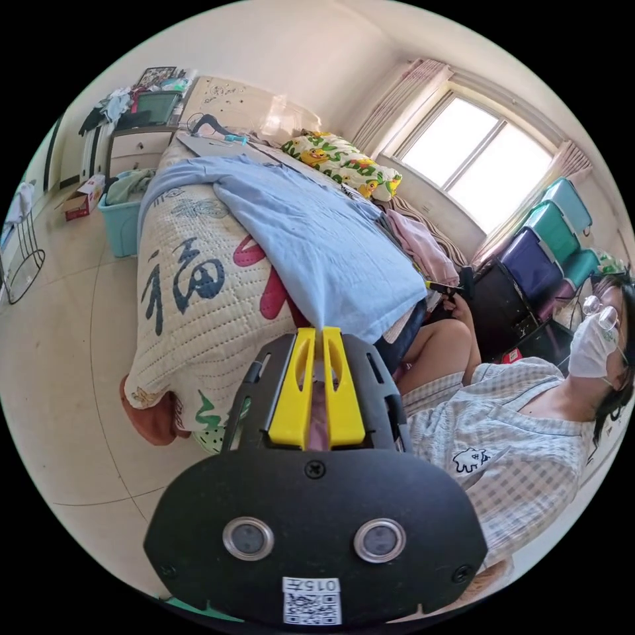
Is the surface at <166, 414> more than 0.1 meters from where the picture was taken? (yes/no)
Yes.
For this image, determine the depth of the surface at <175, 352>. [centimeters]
13.9 centimeters.
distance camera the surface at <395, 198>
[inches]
59.4 inches.
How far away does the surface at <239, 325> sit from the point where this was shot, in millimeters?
160 millimeters.
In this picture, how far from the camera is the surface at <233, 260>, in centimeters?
18.0 centimeters.
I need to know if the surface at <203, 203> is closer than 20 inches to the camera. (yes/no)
Yes.
